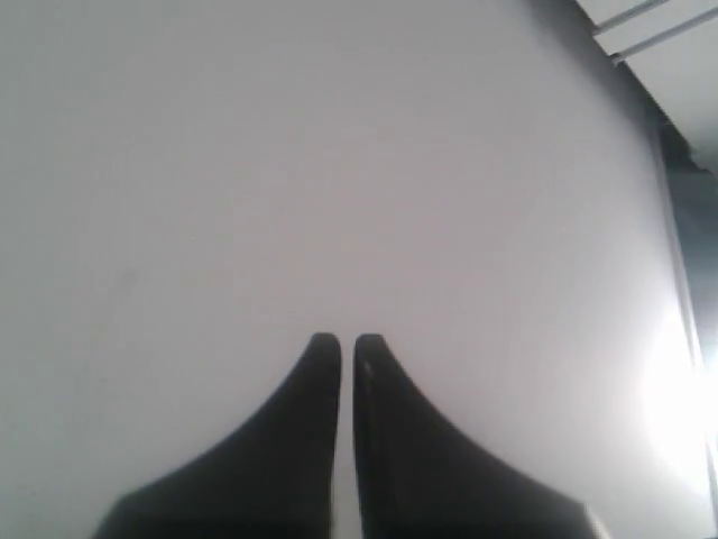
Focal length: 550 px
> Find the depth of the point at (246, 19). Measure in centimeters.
33.4 centimeters.
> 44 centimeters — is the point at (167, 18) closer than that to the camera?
Yes.
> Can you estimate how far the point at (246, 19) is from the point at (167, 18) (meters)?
0.051 meters.
